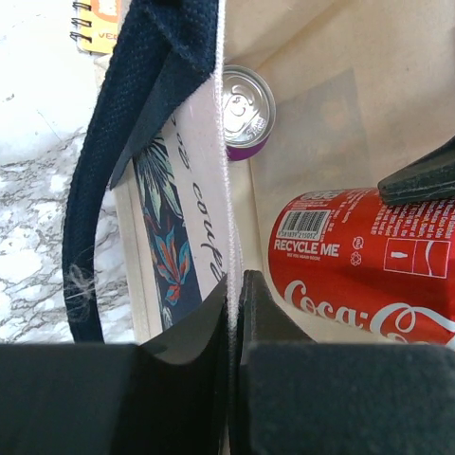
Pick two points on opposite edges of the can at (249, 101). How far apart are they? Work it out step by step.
Actual size ≈ 5.8 cm
Opposite edges: (249, 69), (249, 156)
Size in pixels = 156 - 69 = 87 px
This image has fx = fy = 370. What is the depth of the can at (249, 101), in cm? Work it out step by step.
Depth = focal length · actual size / size in pixels = 370 · 5.8 / 87 = 24.7 cm
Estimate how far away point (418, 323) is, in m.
0.13
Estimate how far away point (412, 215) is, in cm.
13.0
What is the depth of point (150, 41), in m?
0.10
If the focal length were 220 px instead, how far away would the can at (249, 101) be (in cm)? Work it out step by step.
Depth = focal length · actual size / size in pixels = 220 · 5.8 / 87 = 14.7 cm
